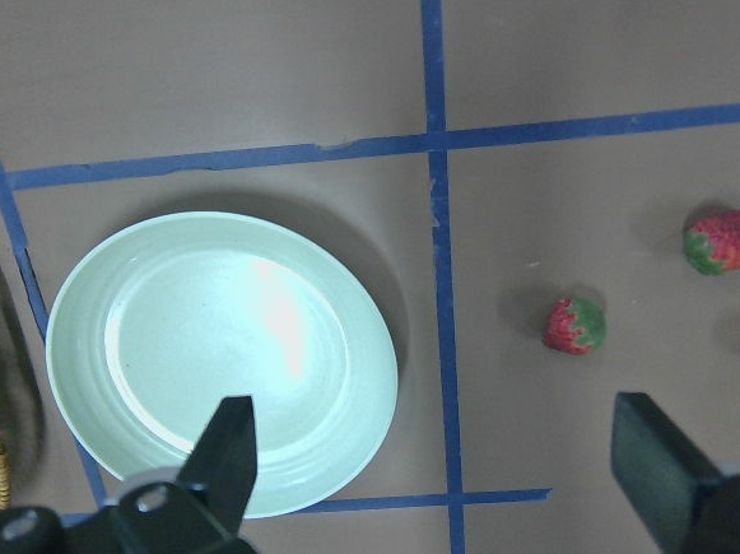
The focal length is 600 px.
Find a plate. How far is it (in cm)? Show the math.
Position in the image: (191, 310)
Edges: (54, 307), (392, 411)
Apparent size = √((392 - 54)² + (411 - 307)²) = 354 px
Real size ≈ 19.3 cm
Distance from the camera = focal length · real size / apparent size = 600 · 19.3 / 354 = 32.7 cm
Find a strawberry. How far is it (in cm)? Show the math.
Position in the image: (720, 241)
Edges: (720, 213), (720, 274)
Apparent size = 274 - 213 = 61 px
Real size ≈ 3.1 cm
Distance from the camera = focal length · real size / apparent size = 600 · 3.1 / 61 = 30.5 cm
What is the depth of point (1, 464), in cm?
34.5
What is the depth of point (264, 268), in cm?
32.7
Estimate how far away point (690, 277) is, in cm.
33.2
